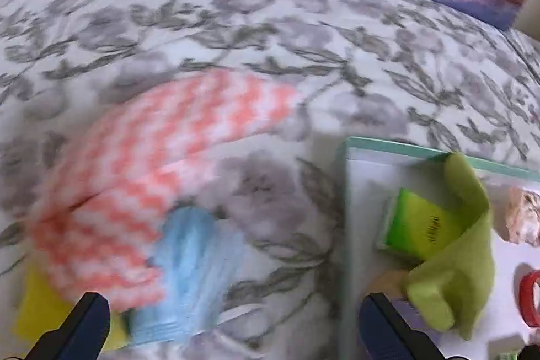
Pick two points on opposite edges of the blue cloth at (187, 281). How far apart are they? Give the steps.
Real size ≈ 8.3 cm
Edge pixels: (164, 341), (212, 216)
Size in pixels = √((212 - 164)² + (341 - 216)²) = 134 px
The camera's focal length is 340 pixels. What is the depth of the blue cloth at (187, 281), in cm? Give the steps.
Distance = focal length · real size / size in pixels = 340 · 8.3 / 134 = 21.1 cm
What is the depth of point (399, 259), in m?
0.22
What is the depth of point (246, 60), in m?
0.29
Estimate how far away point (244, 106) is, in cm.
17.5
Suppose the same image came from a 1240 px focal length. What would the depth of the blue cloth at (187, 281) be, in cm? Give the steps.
Distance = focal length · real size / size in pixels = 1240 · 8.3 / 134 = 76.8 cm
